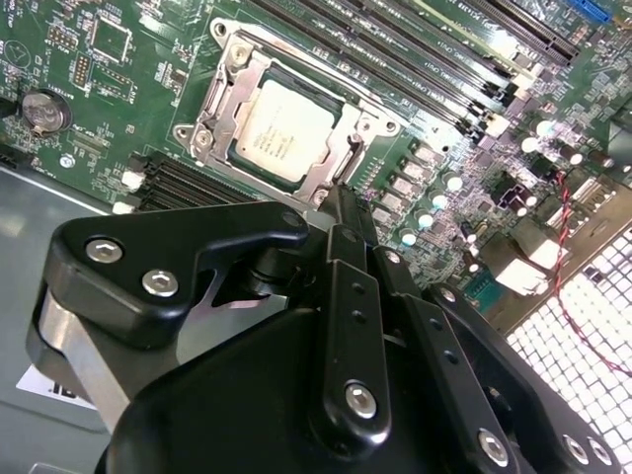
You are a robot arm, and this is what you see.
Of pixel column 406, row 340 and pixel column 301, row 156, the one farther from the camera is pixel column 301, row 156.
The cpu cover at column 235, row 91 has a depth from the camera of 188 mm.
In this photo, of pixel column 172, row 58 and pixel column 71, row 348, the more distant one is pixel column 172, row 58.
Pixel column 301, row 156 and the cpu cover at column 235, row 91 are 45 mm apart.
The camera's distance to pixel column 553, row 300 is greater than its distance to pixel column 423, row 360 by 125 mm.
